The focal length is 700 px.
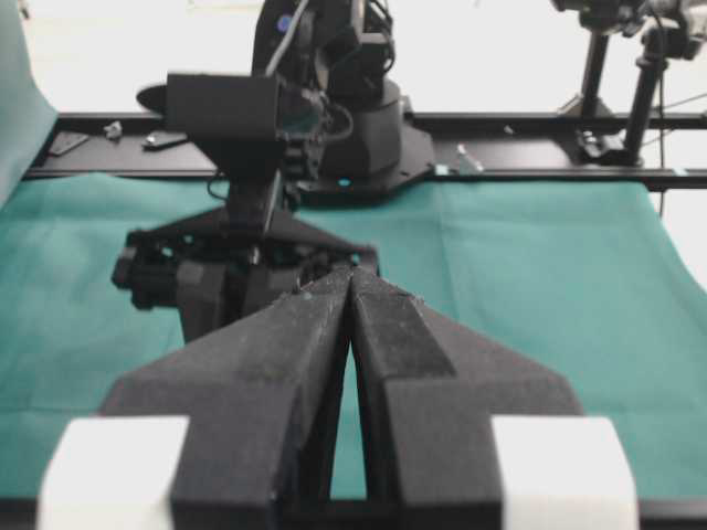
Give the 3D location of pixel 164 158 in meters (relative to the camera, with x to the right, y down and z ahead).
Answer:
(-0.186, -0.108, 0.741)

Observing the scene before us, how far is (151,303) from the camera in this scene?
14.20 inches

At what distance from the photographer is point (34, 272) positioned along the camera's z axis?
0.578 meters

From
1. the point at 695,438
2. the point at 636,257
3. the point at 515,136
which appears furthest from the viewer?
the point at 515,136

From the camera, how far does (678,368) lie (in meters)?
0.500

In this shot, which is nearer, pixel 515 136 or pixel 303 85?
pixel 303 85

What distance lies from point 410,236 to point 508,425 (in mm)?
574

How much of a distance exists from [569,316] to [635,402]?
0.089 m

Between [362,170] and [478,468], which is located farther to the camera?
[362,170]

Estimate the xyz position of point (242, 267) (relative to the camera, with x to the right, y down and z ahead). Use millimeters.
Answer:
(-49, 4, 349)

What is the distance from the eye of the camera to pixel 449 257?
60.1cm

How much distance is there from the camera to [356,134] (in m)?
0.658

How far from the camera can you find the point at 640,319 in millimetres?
540

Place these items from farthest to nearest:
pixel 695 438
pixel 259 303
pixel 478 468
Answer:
pixel 695 438 → pixel 259 303 → pixel 478 468

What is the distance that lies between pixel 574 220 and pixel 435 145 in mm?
191

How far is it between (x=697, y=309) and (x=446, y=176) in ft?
0.862

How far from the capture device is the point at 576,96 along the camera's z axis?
0.834 meters

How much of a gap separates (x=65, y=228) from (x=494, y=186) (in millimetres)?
408

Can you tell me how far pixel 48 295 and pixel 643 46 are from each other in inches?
24.67

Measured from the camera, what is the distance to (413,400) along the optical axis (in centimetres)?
5.8

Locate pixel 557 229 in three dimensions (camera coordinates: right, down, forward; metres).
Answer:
(0.197, -0.029, 0.640)

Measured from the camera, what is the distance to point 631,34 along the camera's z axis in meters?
0.714

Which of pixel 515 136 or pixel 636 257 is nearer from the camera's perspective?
pixel 636 257
